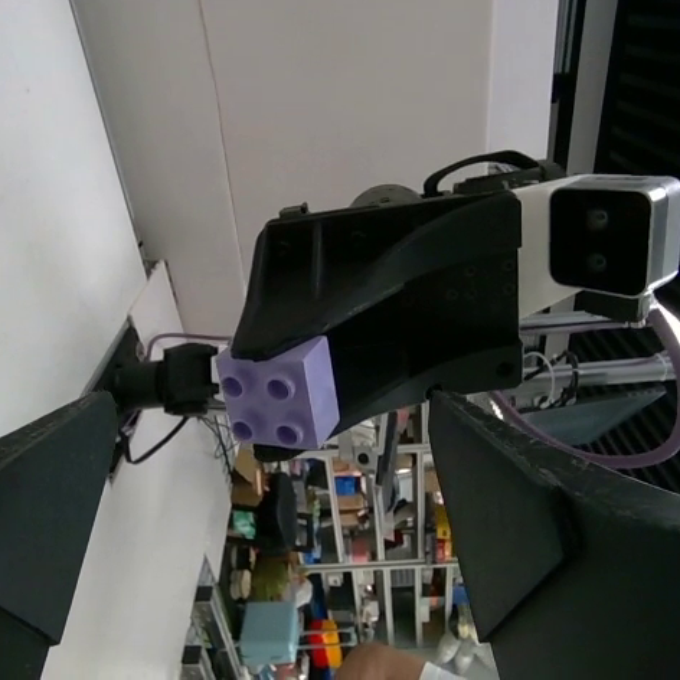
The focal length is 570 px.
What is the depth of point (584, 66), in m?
3.587
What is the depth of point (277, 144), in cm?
86.1
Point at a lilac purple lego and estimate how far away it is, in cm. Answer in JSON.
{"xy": [280, 399], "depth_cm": 16.9}
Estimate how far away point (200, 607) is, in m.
0.983
